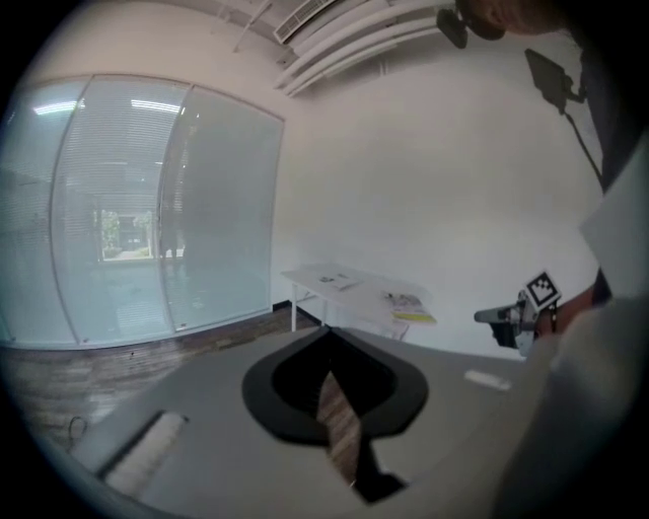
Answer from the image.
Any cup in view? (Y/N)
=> N.
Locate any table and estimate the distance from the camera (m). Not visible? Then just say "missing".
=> <340, 288>, 0.752 m
